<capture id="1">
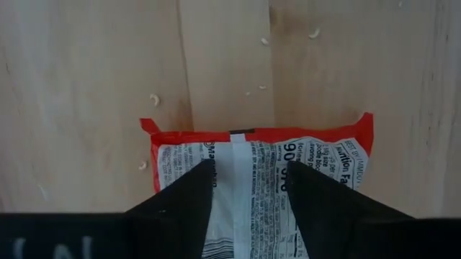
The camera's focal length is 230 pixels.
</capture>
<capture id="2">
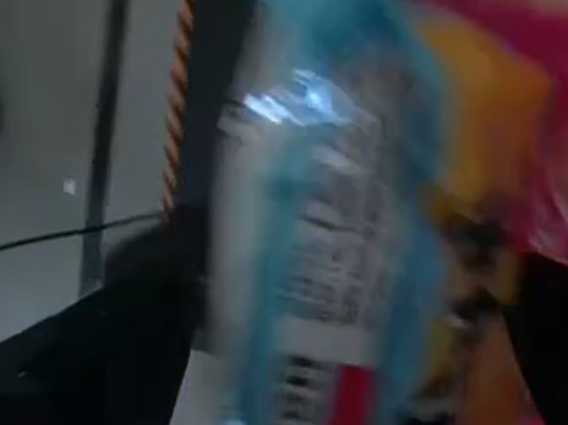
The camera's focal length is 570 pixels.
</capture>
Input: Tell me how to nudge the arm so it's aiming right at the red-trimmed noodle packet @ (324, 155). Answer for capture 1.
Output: right by 32 mm, then up by 9 mm
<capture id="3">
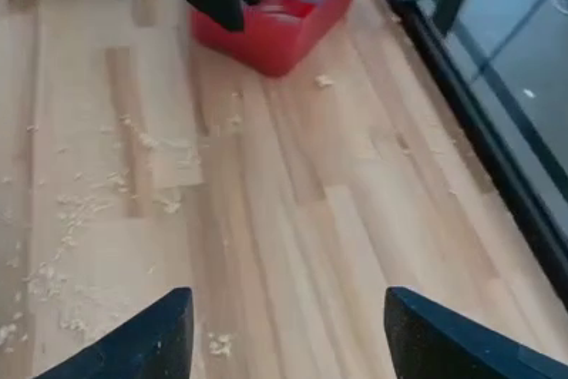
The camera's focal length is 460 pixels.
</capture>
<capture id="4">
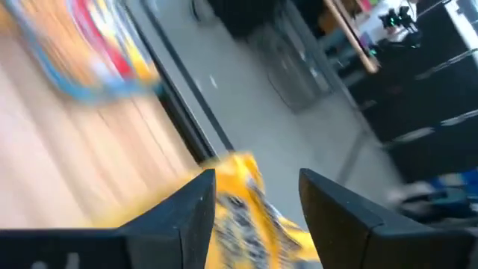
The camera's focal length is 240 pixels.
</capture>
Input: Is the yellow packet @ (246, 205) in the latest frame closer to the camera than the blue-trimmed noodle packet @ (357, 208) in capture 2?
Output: no
